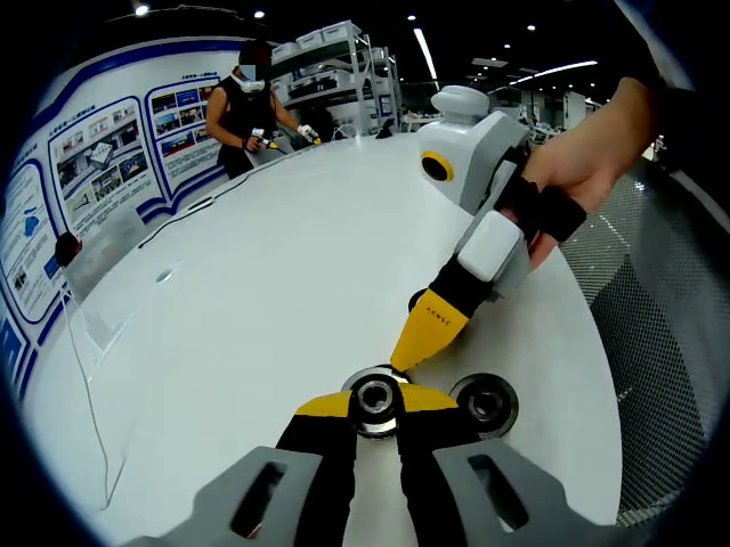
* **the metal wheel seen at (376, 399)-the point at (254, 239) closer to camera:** the metal wheel seen at (376, 399)
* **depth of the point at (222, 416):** 131 mm
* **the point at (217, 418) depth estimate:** 130 mm
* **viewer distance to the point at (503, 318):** 172 mm
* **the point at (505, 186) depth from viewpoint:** 109 mm
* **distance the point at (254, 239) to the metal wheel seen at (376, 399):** 321 mm
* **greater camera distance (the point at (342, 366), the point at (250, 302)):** the point at (250, 302)
